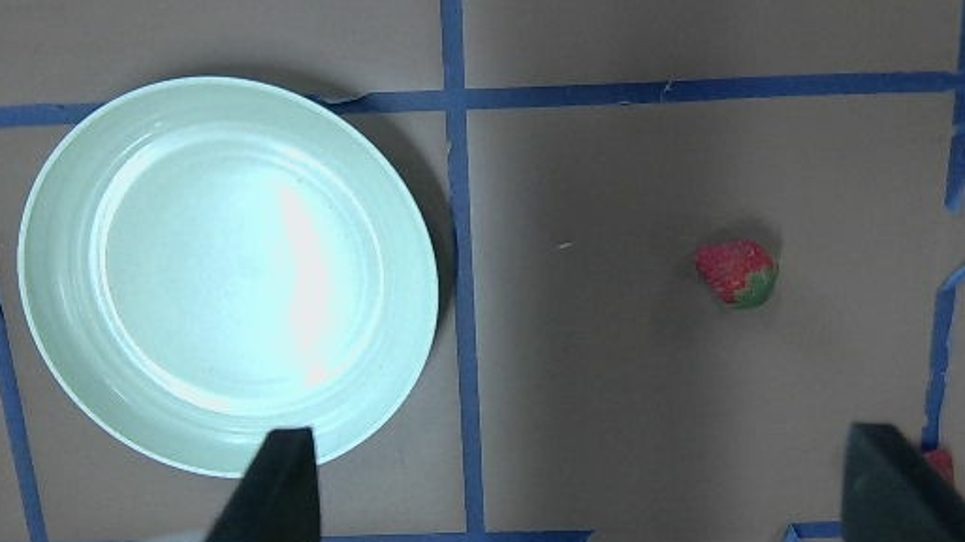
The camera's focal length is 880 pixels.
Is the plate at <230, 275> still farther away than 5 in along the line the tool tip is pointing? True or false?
True.
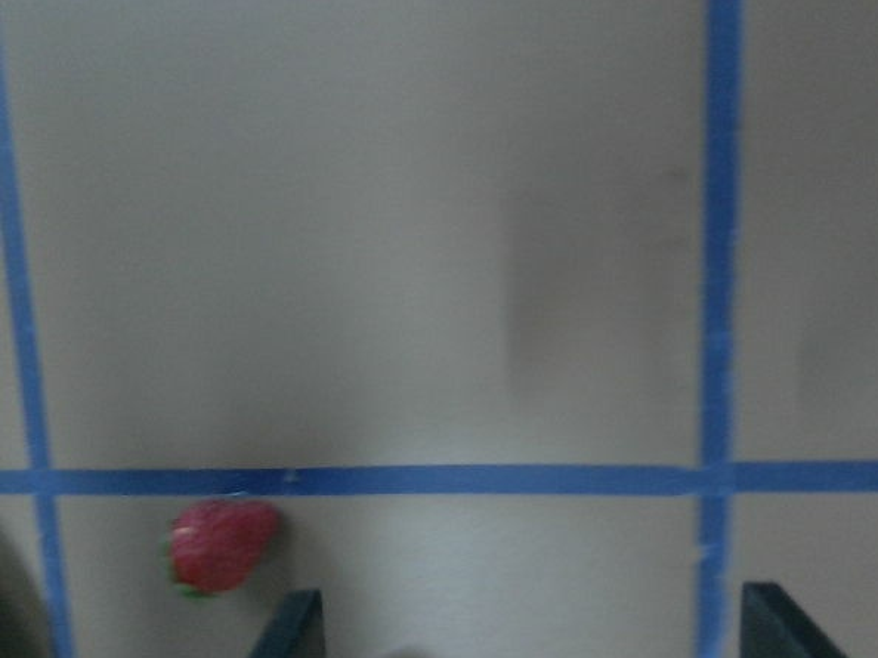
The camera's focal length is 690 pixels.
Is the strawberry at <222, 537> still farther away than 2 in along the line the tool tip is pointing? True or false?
True.
